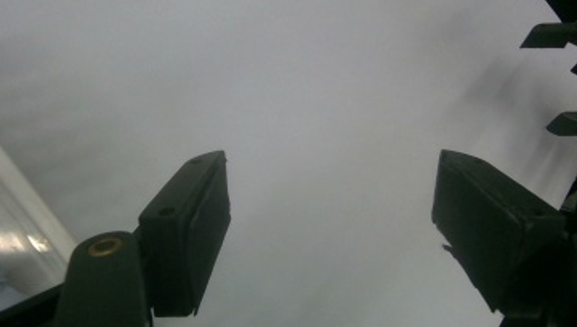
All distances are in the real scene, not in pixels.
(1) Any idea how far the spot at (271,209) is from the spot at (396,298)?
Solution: about 0.116m
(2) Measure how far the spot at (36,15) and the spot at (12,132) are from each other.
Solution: about 0.075m
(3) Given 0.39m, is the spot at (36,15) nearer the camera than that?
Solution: yes
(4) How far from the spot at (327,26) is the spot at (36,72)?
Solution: about 0.215m
